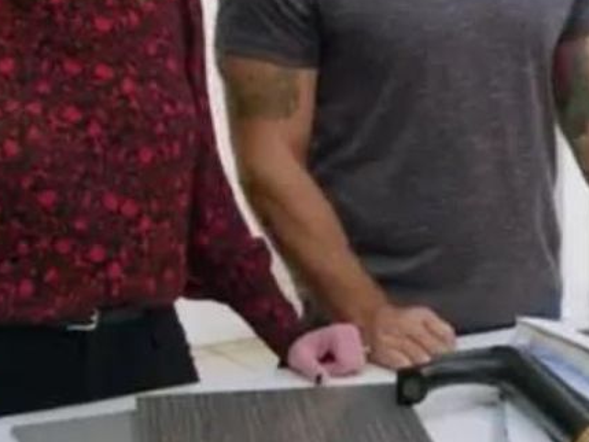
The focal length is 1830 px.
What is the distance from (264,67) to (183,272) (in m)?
0.41

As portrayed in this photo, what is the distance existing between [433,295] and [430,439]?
2.50 ft

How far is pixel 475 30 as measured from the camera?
2.36 meters

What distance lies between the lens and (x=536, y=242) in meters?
2.47

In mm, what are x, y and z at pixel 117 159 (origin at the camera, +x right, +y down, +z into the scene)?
(-181, -64, 1926)

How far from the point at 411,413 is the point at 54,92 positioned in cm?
50

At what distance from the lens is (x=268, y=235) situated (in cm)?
234

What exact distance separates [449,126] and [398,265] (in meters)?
0.20

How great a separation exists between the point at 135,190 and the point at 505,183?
0.66 m

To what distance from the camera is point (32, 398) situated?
1990 mm

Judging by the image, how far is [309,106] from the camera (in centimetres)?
238

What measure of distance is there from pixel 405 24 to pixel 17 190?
65cm

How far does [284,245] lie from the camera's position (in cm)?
232

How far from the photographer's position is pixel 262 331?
6.70 feet

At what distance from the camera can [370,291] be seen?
7.41 feet

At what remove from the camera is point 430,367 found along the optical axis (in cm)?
178

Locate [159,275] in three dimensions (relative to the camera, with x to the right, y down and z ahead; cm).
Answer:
(-14, 6, 199)

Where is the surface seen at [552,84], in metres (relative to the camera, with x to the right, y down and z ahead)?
(0.36, -0.19, 2.52)
